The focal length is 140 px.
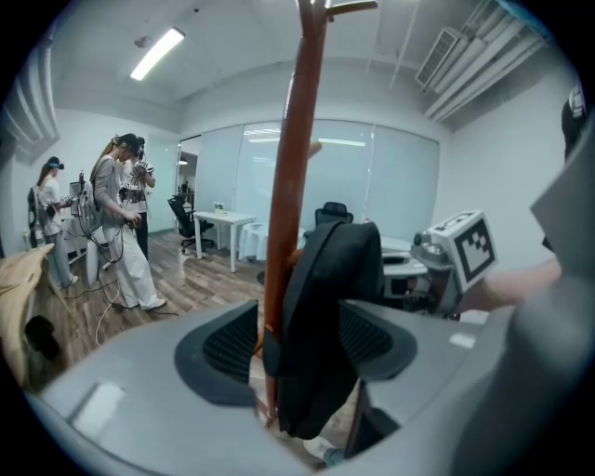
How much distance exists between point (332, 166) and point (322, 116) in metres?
0.849

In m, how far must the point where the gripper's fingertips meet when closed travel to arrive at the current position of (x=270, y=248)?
0.065

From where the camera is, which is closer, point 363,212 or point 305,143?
point 305,143

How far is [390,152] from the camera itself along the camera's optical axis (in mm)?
1699

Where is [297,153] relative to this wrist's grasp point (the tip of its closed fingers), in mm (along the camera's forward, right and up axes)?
(15, -9, 131)

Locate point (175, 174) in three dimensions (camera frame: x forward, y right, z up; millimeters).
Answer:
(2751, -3164, 1536)

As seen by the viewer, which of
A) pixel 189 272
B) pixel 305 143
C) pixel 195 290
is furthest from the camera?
pixel 189 272

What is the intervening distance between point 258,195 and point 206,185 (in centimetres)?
131.3

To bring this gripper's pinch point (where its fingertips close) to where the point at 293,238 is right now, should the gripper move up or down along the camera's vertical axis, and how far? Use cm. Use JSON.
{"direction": "up", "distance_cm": 4.9}

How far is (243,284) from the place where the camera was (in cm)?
171.6

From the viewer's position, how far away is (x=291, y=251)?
0.146 meters

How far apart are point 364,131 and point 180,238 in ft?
13.952

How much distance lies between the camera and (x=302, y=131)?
120mm

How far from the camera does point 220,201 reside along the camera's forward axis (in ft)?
8.226

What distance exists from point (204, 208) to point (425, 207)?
13.389 ft

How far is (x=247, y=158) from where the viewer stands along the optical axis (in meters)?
2.197

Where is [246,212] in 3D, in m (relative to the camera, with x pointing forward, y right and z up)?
(2.404, -0.923, 0.386)

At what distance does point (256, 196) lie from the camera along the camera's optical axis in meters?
2.299

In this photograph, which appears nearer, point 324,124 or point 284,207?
point 284,207

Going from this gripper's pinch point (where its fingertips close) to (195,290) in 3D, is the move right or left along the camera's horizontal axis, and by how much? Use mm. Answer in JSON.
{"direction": "left", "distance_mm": 1253}

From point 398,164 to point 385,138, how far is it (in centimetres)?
42.9

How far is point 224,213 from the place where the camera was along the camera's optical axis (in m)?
2.134

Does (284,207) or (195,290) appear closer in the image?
(284,207)

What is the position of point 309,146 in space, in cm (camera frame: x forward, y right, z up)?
(13.2, 1.1, 9.1)

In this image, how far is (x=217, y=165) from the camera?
238.0cm

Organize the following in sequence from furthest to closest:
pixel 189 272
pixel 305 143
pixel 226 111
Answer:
pixel 226 111
pixel 189 272
pixel 305 143

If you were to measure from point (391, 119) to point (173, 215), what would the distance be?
5146 mm
